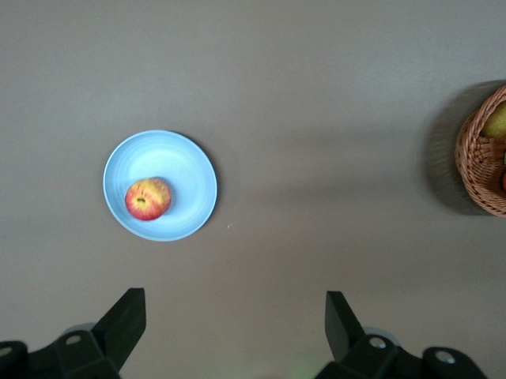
(1) So is the plate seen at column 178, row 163 left of the fingers, or right of them?
Solution: left
(2) the apple relative to the jaws, all three axes please
Solution: 0.165m left, 0.025m up, 0.337m forward
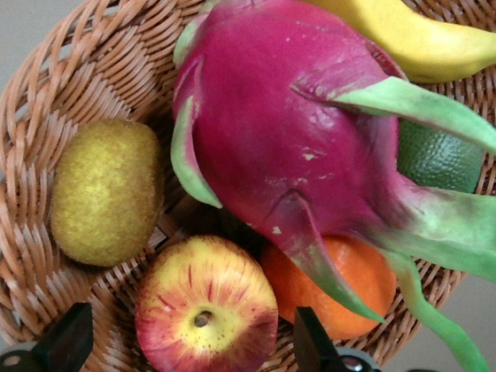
(3) So is the orange seen at column 360, row 274 left of the fingers, or right of them?
Solution: right
(4) the apple seen at column 205, row 313 relative to the jaws, all three axes please
Solution: 0.006m right, 0.008m up, 0.003m back
